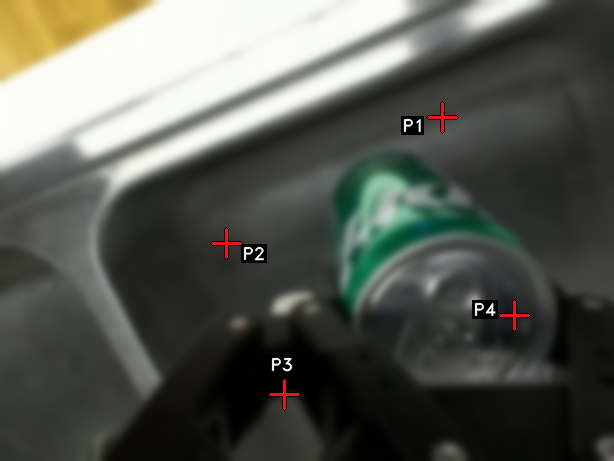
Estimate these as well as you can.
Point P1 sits 359mm from the camera.
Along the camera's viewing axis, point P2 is 409mm out.
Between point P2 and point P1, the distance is 207mm.
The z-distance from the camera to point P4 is 126mm.
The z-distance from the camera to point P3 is 122mm.
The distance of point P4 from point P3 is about 66mm.
